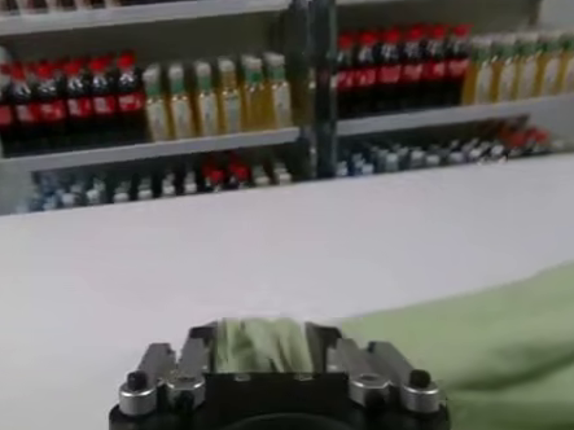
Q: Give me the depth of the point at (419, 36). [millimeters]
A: about 1312 millimeters
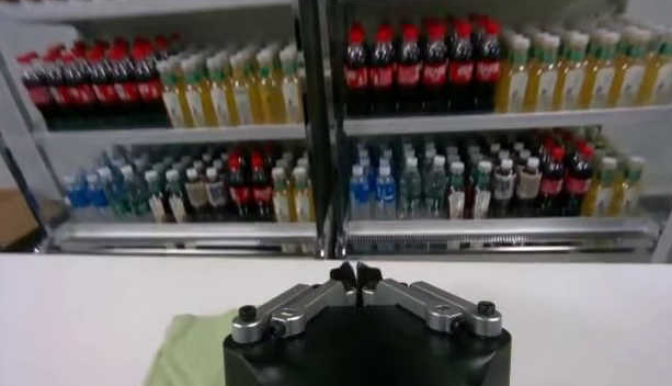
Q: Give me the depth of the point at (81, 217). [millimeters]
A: about 1303 millimeters
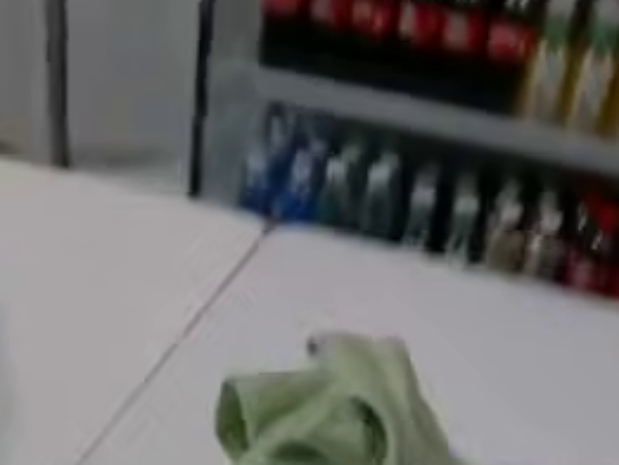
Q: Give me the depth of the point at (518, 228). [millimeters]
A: about 1304 millimeters
